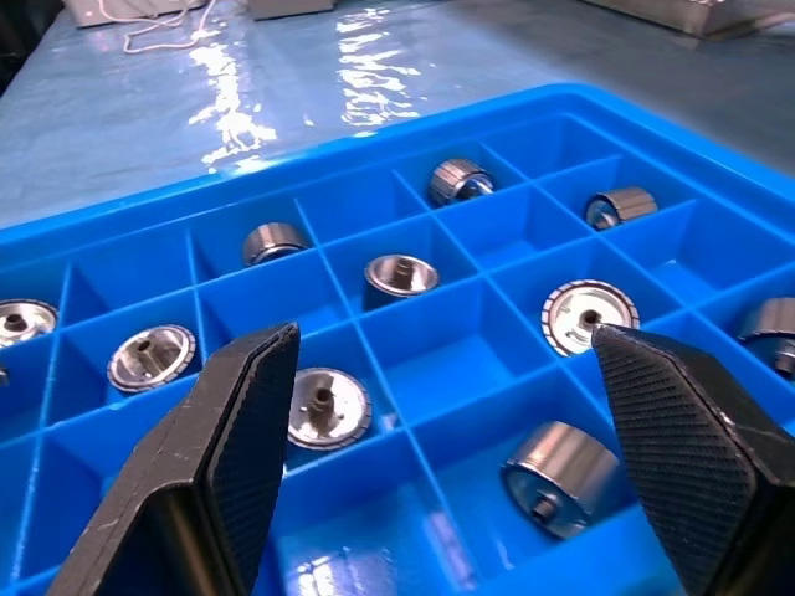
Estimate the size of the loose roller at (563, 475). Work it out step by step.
Real size ≈ 3.2 cm
Edges: (528, 516), (596, 439)
Size in pixels = √((596 - 528)² + (516 - 439)²) = 103 px
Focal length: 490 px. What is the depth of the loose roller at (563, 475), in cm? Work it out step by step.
Distance from the camera = focal length · real size / size in pixels = 490 · 3.2 / 103 = 15.2 cm
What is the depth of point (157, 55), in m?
0.62
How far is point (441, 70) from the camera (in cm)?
48.0
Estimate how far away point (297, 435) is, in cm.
16.3
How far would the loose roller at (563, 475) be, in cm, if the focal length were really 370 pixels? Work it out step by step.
Distance from the camera = focal length · real size / size in pixels = 370 · 3.2 / 103 = 11.5 cm
